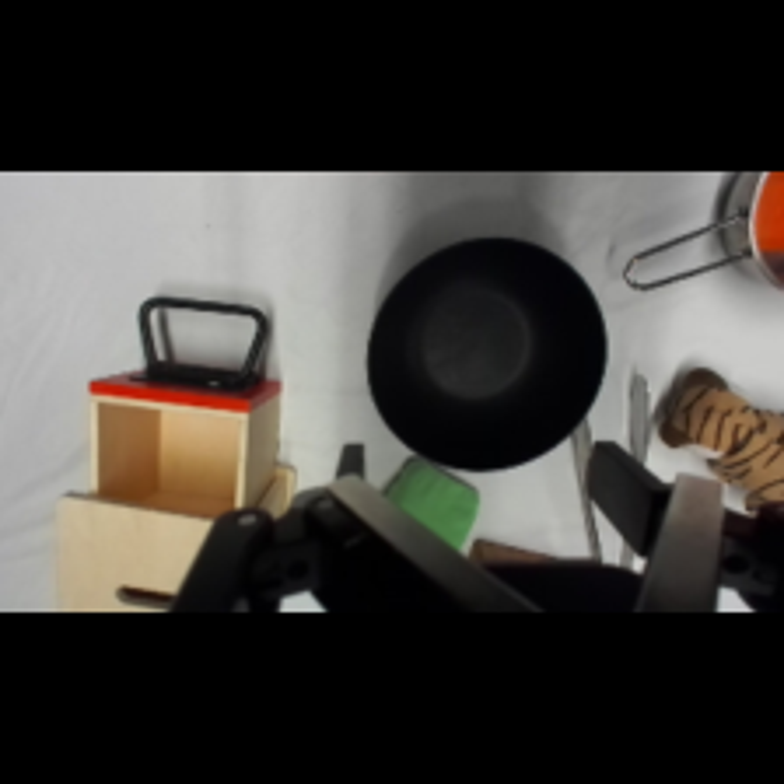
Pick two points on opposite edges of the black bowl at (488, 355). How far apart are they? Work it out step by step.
Real size: about 18.0 cm
Edge pixels: (403, 441), (571, 273)
Apparent size = sqrt((571 - 403)^2 + (441 - 273)^2) = 238 px
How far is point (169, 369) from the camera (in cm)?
34.5
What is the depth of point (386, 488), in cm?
42.1
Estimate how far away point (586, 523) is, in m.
0.429
